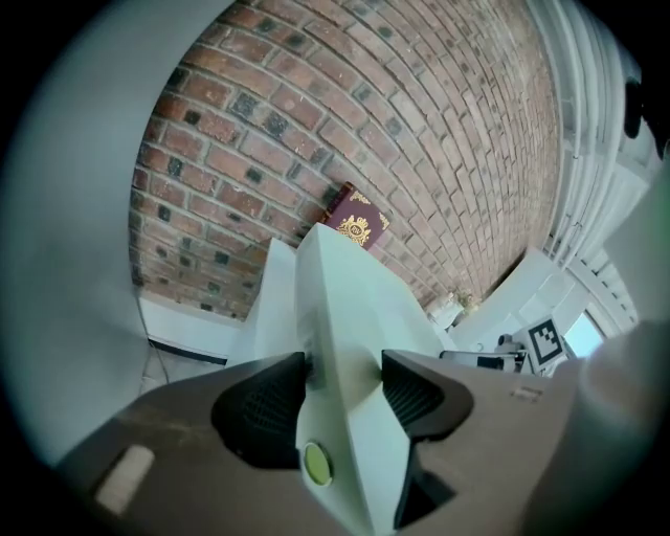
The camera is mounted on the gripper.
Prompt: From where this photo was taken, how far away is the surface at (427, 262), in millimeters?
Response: 626

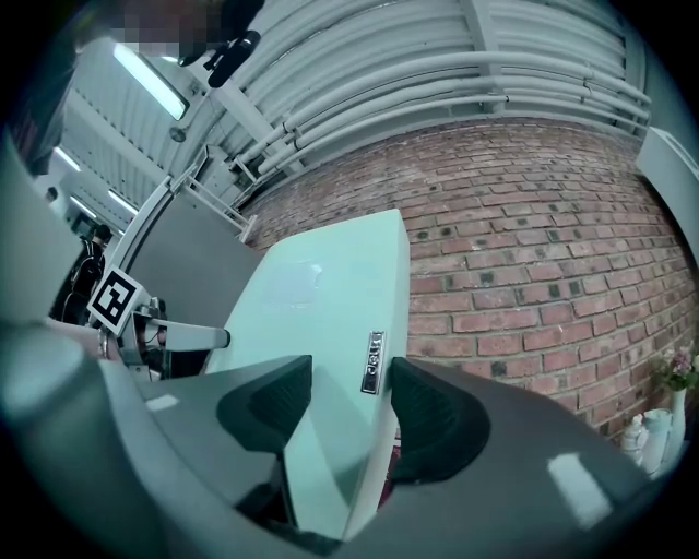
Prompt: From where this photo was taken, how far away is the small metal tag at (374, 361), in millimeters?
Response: 92

